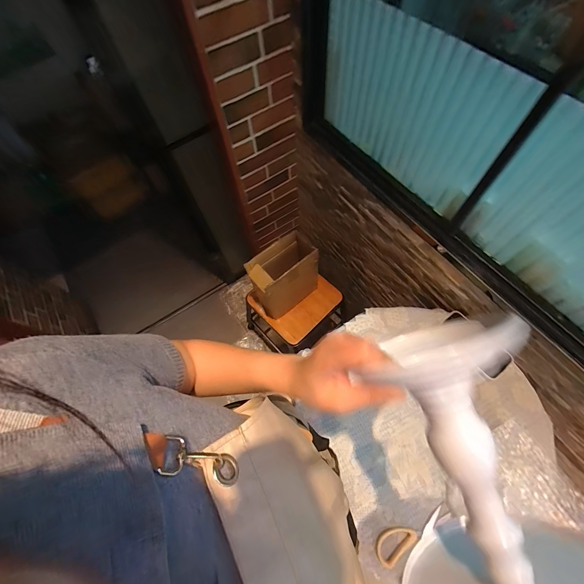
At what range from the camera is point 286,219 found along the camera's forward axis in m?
1.26

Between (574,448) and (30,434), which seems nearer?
(30,434)

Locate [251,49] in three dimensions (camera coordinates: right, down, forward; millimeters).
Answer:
(-96, -574, 665)

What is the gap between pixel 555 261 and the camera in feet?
1.70

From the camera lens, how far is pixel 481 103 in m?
0.48

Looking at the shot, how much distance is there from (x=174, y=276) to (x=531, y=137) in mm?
2056

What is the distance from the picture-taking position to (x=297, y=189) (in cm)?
114.0

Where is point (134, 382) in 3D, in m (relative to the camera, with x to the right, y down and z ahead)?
(-0.121, 0.069, 0.215)

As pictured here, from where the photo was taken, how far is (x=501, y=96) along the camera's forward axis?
45.0 cm

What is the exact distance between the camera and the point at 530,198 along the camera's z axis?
19.53 inches

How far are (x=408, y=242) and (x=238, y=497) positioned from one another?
71.5cm

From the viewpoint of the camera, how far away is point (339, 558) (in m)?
0.24

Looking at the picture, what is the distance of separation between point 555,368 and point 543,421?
0.398ft

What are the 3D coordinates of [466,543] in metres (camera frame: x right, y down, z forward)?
(0.187, 0.269, 0.300)

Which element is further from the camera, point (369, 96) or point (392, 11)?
point (369, 96)

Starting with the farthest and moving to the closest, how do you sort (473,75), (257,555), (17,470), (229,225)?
(229,225)
(473,75)
(257,555)
(17,470)

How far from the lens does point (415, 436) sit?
23.97 inches

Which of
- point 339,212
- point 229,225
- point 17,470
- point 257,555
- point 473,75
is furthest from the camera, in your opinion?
point 229,225

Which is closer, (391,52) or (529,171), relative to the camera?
(529,171)

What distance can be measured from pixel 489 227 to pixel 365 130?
1.316 ft

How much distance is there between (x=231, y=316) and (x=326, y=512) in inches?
52.77

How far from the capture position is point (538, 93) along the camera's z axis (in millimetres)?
396

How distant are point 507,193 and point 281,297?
0.71 m
